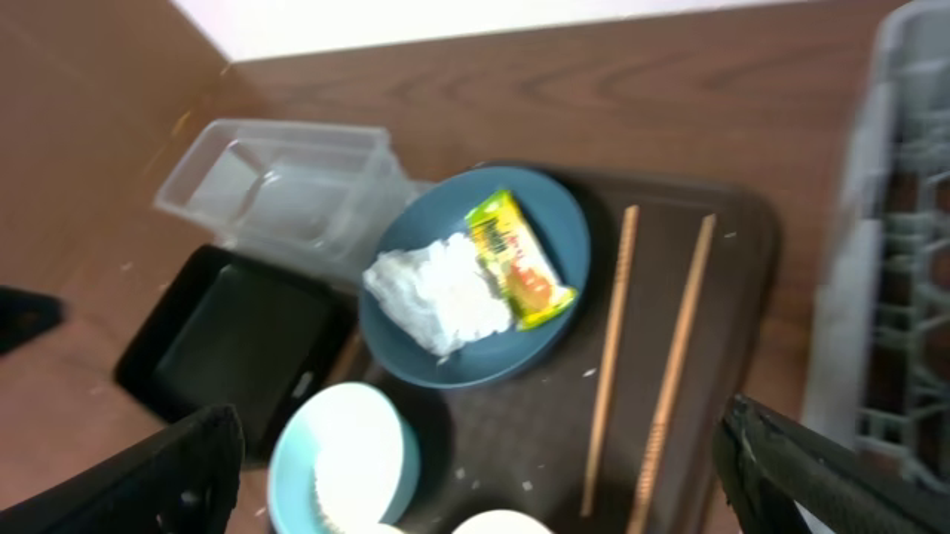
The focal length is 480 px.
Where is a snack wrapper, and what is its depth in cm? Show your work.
Location: (512, 258)
Endpoints: (494, 275), (539, 244)
Size in pixels = sqrt((539 - 494)**2 + (275 - 244)**2) = 55 px
Actual size ~ 4.6 cm
Distance = focal length * actual size / size in pixels = 480 * 4.6 / 55 = 40.1 cm
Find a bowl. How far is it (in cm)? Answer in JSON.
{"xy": [348, 427], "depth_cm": 40.1}
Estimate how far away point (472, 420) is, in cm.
37.5
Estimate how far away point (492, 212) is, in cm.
43.2
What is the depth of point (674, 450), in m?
0.31
